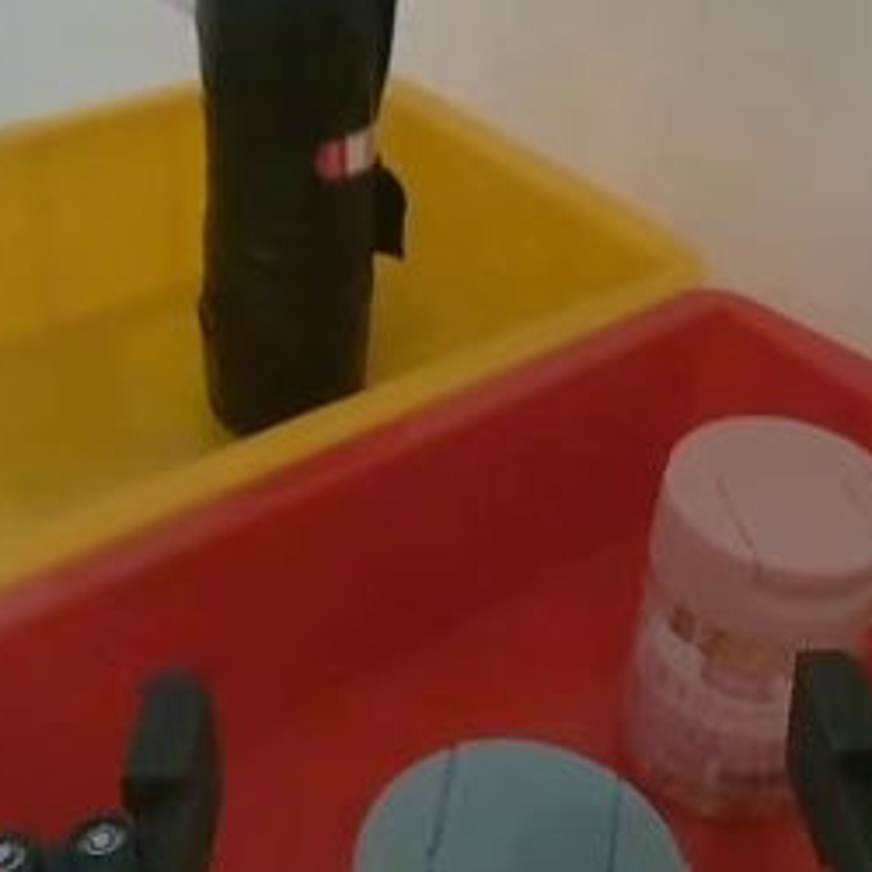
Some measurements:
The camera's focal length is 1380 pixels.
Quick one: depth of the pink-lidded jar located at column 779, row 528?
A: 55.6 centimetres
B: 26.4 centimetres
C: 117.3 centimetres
B
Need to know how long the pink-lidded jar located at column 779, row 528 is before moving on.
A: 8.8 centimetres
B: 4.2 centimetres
A
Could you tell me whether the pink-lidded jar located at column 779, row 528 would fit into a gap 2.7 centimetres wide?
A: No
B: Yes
A
